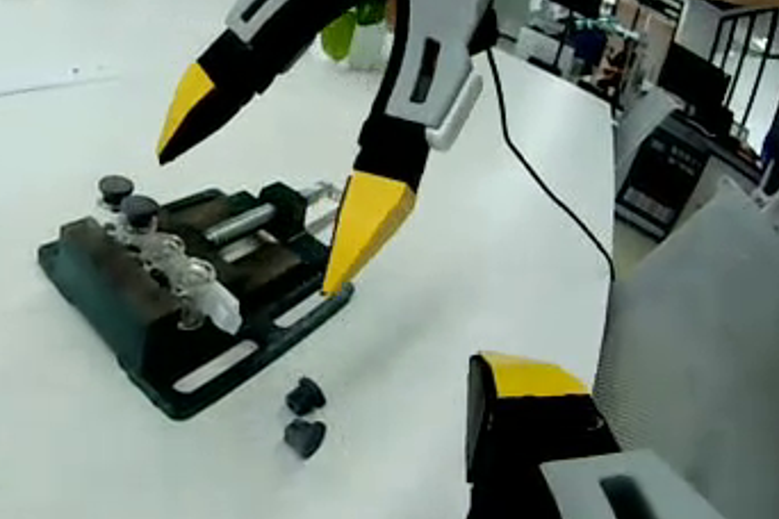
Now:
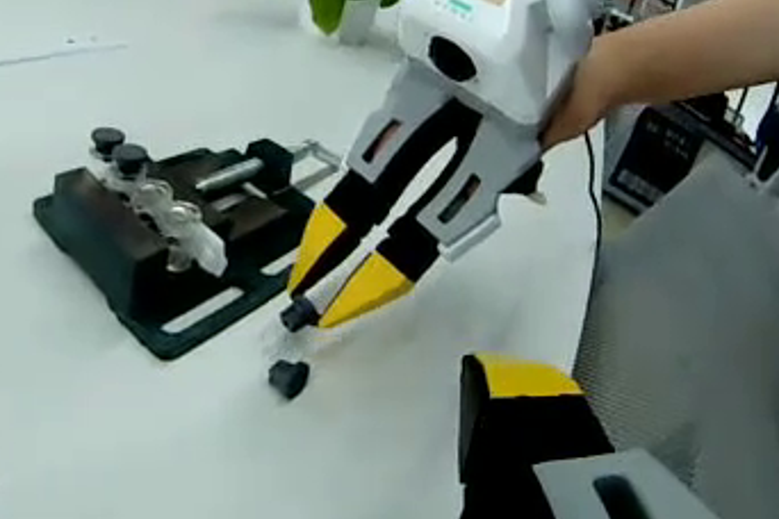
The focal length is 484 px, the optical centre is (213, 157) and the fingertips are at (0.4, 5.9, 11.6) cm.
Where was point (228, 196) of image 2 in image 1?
[240, 243]
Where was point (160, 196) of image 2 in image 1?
[172, 252]
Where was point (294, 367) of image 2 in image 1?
[312, 427]
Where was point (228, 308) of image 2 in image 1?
[242, 364]
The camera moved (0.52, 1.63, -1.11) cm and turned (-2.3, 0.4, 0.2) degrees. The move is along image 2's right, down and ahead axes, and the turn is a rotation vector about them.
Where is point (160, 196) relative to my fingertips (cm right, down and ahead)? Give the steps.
Same point in image 1: (172, 252)
Lens distortion: small
Without the rotation = (172, 252) rotated by (2.3, -0.4, -0.2) degrees = (169, 232)
Parallax in y = 232 - 196 = 36 px
Pixels from centre = 232 - 157 = 75 px
Depth = (focal length × move down - pixels from centre × move ahead) / parallax = (484 × 1.63 - 75 × (-1.11)) / 36 = (788.92 - (-83.25)) / 36 = 872.17 / 36 = 24.2 cm
Right of the camera = (x - centre x) × depth / focal length = (160 - 213) × 24.2 / 484 = -2.6 cm
Down from the camera = (y - centre y) × depth / focal length = (196 - 157) × 24.2 / 484 = 1.9 cm
Offset = (right, down, depth) - fingertips = (-2.6, 1.9, 24.2) - (0.4, 5.9, 11.6) = (-3.0, -4.0, 12.6) cm
Would the fingertips close on that exact spot? no
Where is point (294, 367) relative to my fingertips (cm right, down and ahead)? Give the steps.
Same point in image 1: (312, 427)
Lens distortion: too large to triangulate
Depth ≈ 20.6 cm
Right of the camera ≈ 3.8 cm
Down from the camera ≈ 9.7 cm
Offset = (right, down, depth) - fingertips = (3.8, 9.7, 20.6) - (0.4, 5.9, 11.6) = (3.4, 3.8, 9.0) cm
Would the fingertips close on that exact spot? no
